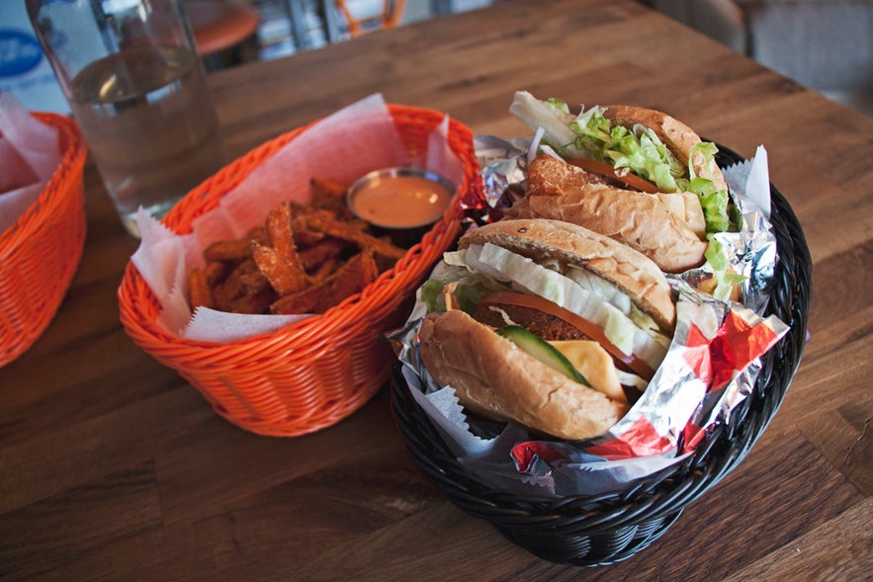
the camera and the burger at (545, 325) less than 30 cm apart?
no
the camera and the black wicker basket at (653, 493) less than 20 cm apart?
no
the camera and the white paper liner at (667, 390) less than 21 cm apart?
no
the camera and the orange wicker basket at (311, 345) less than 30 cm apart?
no
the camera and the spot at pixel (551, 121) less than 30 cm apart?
no
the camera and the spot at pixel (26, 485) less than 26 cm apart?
no
